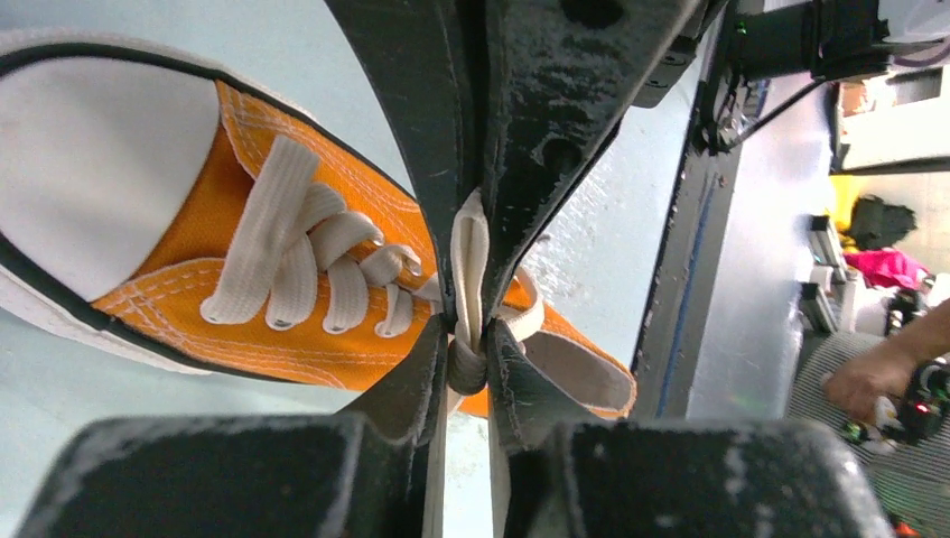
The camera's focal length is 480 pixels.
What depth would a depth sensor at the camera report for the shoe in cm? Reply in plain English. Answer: Relative to the camera, the shoe sits at a depth of 12.1 centimeters.
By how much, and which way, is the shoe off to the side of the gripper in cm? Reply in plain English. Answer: Centering the tool tip on the shoe calls for a sideways translation of 6.4 centimeters to the left.
